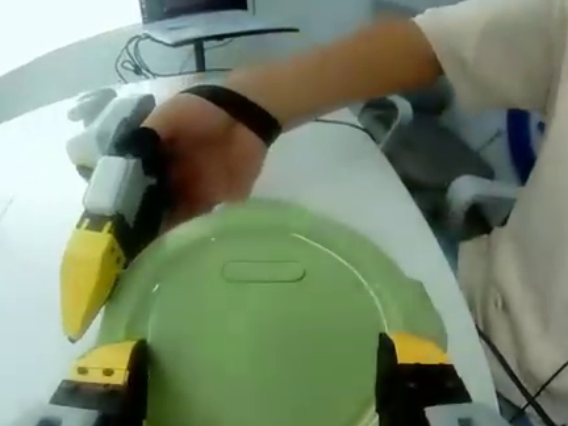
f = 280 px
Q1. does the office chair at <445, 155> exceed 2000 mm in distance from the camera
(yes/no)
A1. no

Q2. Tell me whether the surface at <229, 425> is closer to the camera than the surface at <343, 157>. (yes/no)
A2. yes

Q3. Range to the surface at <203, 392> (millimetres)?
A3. 99 mm

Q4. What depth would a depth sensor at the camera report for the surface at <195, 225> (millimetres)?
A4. 159 mm

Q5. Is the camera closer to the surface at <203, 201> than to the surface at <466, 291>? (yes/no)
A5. yes

